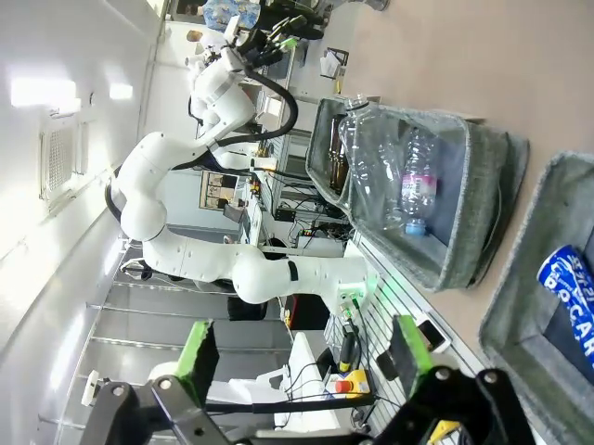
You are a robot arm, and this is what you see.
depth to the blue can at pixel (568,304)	231 millimeters
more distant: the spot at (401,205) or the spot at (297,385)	The spot at (297,385)
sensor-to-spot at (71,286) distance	2889 millimeters
